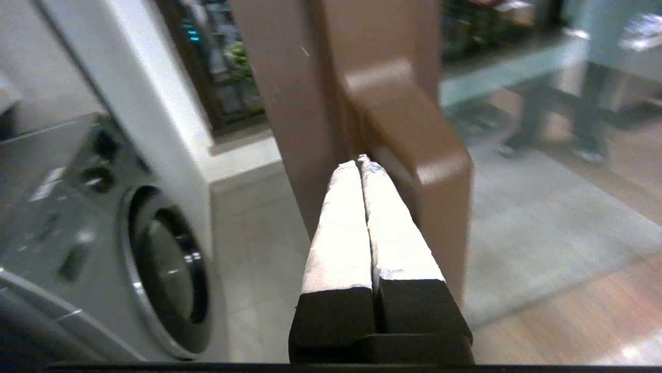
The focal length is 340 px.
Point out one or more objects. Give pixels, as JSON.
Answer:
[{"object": "washing machine", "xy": [154, 269]}, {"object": "handle", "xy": [414, 134]}]

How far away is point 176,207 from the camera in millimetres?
1347
